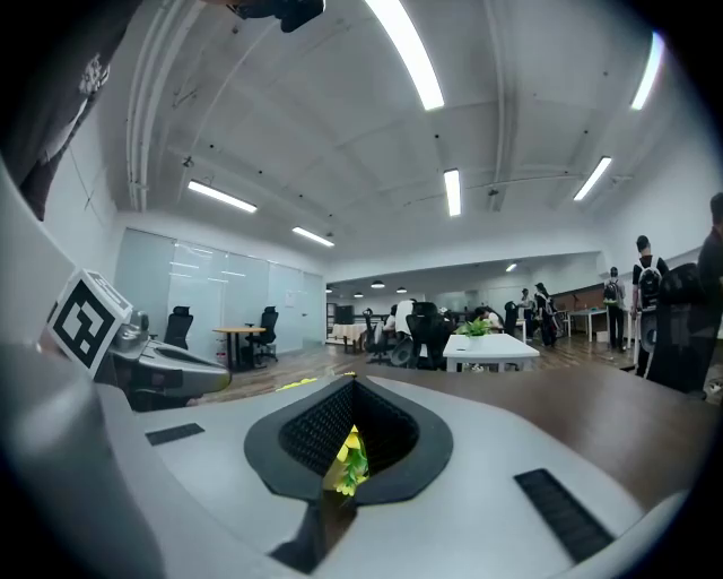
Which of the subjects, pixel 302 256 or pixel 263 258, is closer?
pixel 263 258

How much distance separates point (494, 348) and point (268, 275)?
13.826 ft

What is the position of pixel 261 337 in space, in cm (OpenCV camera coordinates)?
(-200.4, 93.3, 312.3)

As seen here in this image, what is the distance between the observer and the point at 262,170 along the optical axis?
7.978 ft

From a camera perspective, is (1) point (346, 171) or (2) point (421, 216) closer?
(1) point (346, 171)

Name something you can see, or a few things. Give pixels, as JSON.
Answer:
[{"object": "flowers", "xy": [348, 449]}]

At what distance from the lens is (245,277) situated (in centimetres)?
328.6

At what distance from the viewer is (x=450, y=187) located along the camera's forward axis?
198.9 cm

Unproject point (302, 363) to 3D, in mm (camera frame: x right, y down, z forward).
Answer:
(-1144, 1416, 3119)

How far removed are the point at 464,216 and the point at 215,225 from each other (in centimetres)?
553.3

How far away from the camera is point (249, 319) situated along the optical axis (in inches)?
128.77

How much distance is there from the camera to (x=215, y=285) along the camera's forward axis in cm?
276.1

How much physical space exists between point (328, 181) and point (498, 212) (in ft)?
12.359

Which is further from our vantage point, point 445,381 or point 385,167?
point 385,167

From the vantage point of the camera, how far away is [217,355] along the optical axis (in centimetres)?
260.2

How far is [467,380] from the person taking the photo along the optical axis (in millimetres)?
563

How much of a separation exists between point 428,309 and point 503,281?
155.29 inches

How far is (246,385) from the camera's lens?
1.922 m
